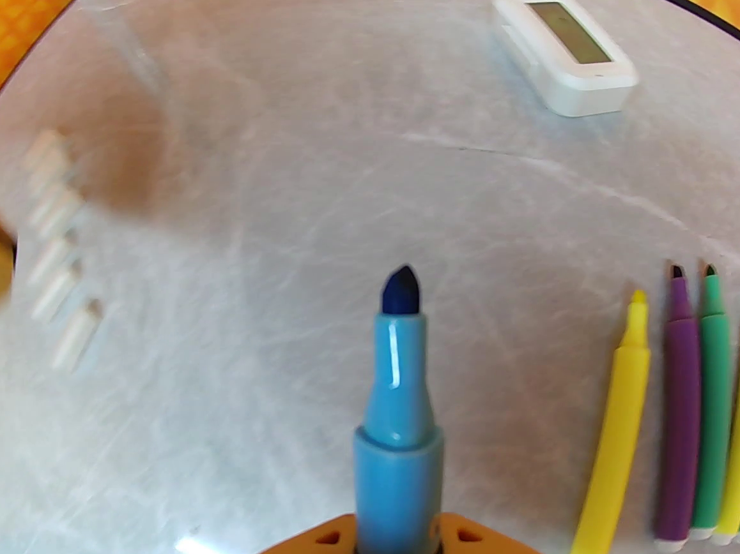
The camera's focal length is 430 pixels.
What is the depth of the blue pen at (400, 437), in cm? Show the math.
Actual size ~ 1.3 cm
Edges: (354, 437), (443, 437)
Size in pixels = 443 - 354 = 89 px
Distance = focal length * actual size / size in pixels = 430 * 1.3 / 89 = 6.3 cm
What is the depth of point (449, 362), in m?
0.164
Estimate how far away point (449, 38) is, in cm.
20.9
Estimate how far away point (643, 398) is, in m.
0.142
